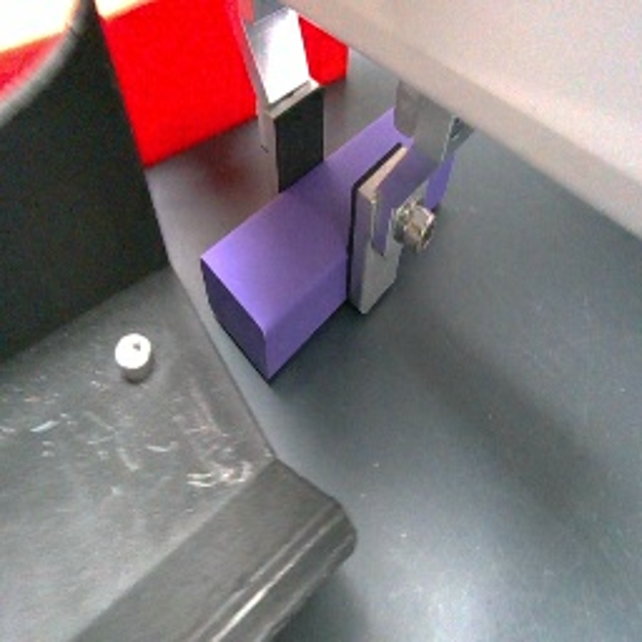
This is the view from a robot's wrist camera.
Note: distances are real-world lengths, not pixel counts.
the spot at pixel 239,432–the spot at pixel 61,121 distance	0.077 metres
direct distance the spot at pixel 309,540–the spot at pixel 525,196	0.158 metres
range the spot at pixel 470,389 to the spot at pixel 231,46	0.148 metres
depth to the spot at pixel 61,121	0.099 metres
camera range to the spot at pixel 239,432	0.112 metres
